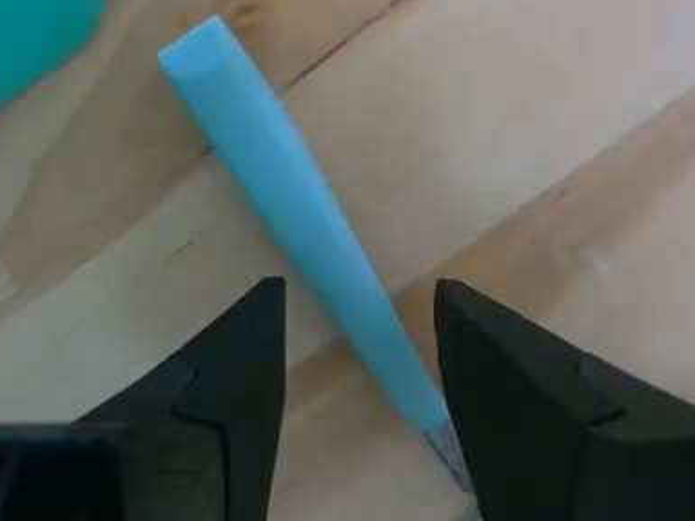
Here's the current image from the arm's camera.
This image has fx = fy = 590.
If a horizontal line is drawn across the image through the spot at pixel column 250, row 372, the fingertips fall above it.
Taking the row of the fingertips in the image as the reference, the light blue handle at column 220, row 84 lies above it.
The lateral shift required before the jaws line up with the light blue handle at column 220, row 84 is 2.6 cm left.
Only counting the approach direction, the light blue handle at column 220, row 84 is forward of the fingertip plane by 1.1 cm.
